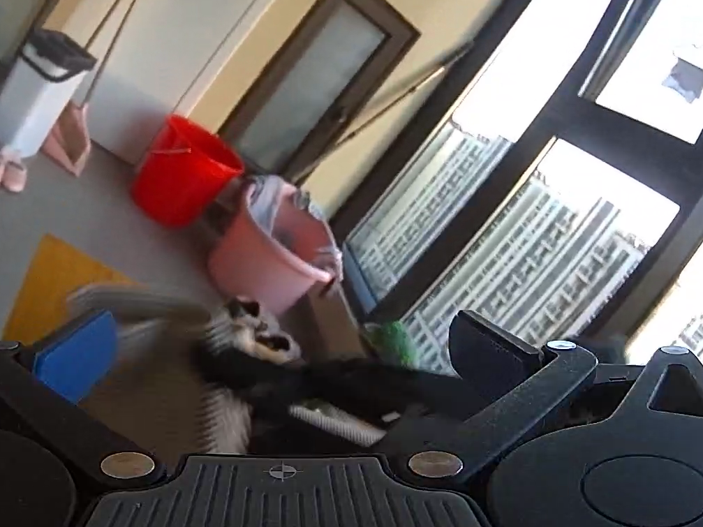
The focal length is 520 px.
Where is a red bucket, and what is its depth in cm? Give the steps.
Location: (185, 174)
Opposite edges: (145, 155), (218, 197)
Size in pixels = sqrt((218 - 145)**2 + (197 - 155)**2) = 84 px
Actual size ~ 30.3 cm
Depth = focal length * actual size / size in pixels = 520 * 30.3 / 84 = 187.6 cm
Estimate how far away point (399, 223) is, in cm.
201.4
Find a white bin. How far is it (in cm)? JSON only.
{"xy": [38, 97], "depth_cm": 137.8}
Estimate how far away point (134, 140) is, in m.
2.026
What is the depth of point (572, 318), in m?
1.103
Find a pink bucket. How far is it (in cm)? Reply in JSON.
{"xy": [272, 264], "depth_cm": 163.5}
